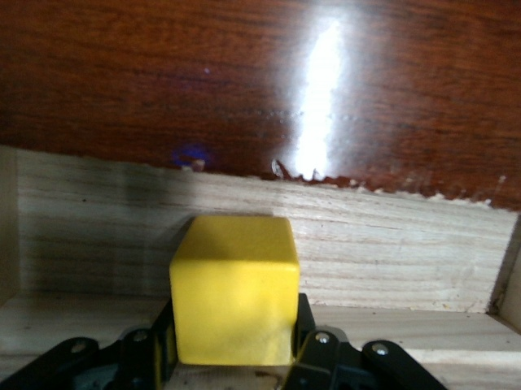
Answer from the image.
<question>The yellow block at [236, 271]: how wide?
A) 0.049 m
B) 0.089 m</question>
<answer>A)</answer>
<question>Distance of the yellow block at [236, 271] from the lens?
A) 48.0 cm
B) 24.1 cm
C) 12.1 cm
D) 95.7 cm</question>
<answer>C)</answer>
